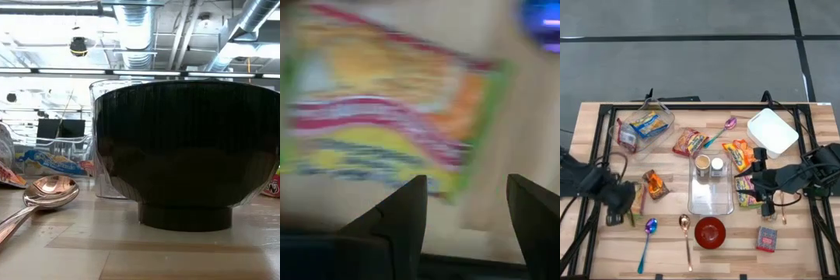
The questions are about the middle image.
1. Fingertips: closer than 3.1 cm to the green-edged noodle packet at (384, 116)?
no
